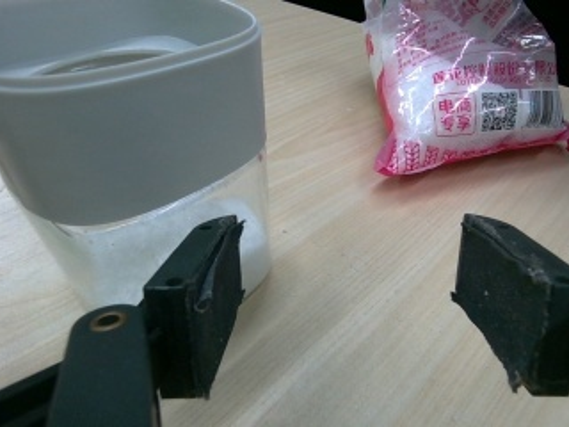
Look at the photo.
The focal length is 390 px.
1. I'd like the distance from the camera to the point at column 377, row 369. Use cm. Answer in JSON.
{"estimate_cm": 14.2}
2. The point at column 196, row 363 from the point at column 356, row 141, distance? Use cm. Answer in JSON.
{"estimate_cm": 21.5}
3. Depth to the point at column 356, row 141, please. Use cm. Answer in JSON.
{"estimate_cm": 26.2}
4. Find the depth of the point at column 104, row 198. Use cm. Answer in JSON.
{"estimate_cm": 9.7}
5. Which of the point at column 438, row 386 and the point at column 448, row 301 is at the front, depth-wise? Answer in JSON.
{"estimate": "point at column 438, row 386"}
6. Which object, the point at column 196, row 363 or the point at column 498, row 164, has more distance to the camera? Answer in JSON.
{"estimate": "point at column 498, row 164"}
